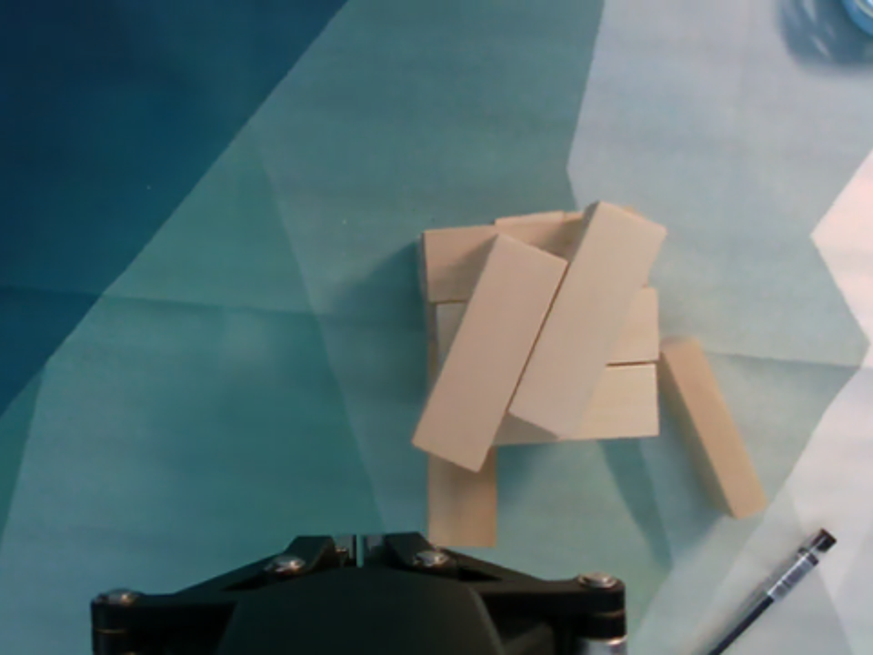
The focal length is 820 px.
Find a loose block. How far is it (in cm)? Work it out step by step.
Position in the image: (712, 424)
Edges: (667, 338), (744, 515)
Size in the image = sqrt((744 - 667)^2 + (515 - 338)^2) = 193 px
Physical size ≈ 7.9 cm
Depth = focal length * physical size / size in the image = 820 * 7.9 / 193 = 33.6 cm
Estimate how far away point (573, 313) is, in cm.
27.0
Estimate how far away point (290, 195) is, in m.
0.353
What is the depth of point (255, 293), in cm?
35.5
